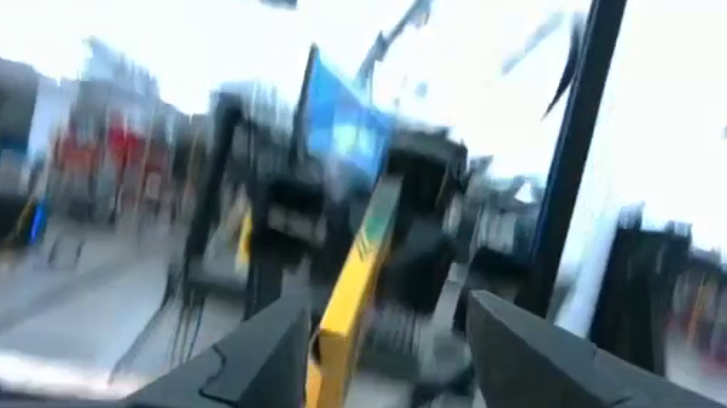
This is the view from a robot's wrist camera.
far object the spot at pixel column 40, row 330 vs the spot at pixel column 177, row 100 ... the spot at pixel column 177, row 100
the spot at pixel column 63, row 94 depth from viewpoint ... 353 cm
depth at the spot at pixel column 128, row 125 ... 364 cm
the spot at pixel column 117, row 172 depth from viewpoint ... 363 cm
